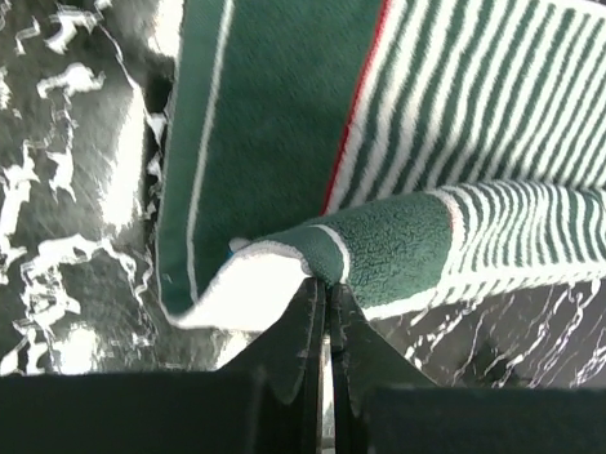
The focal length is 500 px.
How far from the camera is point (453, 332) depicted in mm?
406

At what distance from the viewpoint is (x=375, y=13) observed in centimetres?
23.0

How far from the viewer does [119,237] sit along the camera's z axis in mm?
239

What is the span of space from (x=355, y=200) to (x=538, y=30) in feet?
0.465

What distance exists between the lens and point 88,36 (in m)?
0.191

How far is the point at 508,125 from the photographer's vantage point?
303 millimetres

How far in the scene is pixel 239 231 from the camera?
0.264 m

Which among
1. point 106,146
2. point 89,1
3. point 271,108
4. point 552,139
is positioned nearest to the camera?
point 89,1

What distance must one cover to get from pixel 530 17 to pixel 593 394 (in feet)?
0.945

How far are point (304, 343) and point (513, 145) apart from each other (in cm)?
27.1

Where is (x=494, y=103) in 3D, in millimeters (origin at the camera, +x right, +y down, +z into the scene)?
(113, -73, 290)

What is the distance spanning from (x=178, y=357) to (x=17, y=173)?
0.137 metres

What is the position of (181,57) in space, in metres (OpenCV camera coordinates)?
(-0.050, -0.069, 0.209)

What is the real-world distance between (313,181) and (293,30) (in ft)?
0.258

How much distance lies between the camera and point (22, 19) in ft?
0.593

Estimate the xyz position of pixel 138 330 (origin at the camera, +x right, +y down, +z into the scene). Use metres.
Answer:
(-0.087, 0.055, 0.272)

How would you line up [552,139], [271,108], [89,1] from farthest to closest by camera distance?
1. [552,139]
2. [271,108]
3. [89,1]

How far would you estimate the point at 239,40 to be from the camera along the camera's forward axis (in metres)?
0.214

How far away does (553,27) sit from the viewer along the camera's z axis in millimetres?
278

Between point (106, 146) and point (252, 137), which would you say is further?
point (252, 137)

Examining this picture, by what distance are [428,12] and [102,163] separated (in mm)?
167

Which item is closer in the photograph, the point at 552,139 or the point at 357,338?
the point at 357,338

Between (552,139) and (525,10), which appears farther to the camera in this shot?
(552,139)
